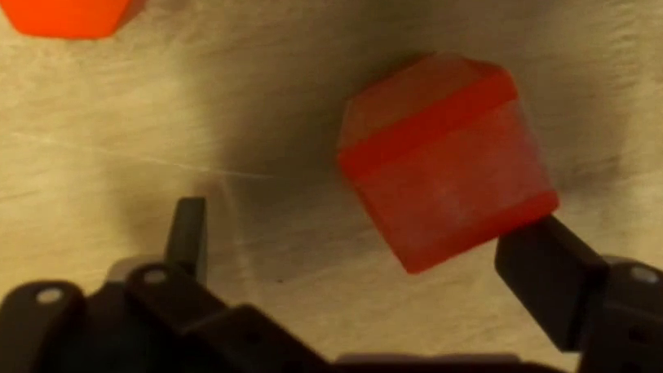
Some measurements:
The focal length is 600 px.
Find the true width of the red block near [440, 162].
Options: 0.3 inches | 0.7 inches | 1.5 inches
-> 1.5 inches
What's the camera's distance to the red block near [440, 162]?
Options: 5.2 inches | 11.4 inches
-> 5.2 inches
